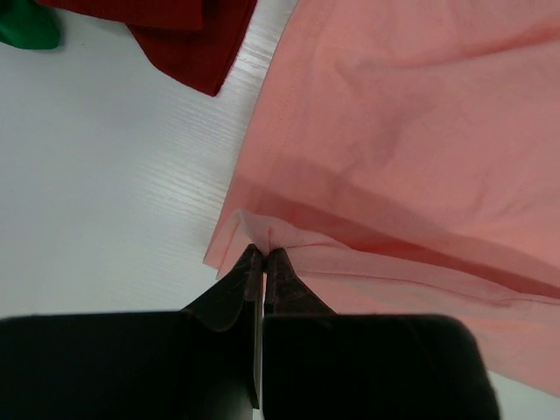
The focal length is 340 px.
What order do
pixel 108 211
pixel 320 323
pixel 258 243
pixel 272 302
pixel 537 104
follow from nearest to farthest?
pixel 320 323 → pixel 272 302 → pixel 258 243 → pixel 537 104 → pixel 108 211

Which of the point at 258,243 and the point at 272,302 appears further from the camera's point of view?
the point at 258,243

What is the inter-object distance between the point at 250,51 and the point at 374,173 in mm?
107

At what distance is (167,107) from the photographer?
0.702ft

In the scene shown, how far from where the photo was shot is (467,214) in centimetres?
22.8

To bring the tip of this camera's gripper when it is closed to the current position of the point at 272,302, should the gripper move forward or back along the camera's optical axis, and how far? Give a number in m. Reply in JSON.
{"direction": "back", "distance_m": 0.064}

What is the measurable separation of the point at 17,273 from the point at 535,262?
14.97 inches

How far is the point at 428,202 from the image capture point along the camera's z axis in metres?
0.23

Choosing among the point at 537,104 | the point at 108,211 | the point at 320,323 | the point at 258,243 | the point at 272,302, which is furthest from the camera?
the point at 108,211

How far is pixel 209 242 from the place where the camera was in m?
0.24

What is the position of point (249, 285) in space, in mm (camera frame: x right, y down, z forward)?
(-9, 20, 97)

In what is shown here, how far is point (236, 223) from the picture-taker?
0.23 m

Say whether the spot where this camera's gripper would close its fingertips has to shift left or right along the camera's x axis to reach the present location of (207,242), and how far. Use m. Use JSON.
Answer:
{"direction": "left", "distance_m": 0.048}

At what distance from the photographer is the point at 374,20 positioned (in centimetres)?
19.3

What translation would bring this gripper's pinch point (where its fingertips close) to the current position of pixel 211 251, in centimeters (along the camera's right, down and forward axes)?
(-4.5, 1.0, 9.6)

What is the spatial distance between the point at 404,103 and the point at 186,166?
14.3 centimetres

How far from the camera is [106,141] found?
0.22 m

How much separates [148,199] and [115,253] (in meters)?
0.05

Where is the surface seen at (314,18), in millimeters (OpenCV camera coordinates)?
(18, -111, 192)

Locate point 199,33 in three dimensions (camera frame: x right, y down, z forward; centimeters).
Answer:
(-4.7, -10.2, 19.1)

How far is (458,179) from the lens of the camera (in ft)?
0.73

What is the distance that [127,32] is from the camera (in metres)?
0.20

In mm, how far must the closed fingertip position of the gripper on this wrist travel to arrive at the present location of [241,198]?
87

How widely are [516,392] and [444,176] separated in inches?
7.94

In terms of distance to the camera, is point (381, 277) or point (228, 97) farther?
point (381, 277)

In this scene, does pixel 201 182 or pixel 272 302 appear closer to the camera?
pixel 272 302

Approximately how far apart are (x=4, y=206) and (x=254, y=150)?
183 millimetres
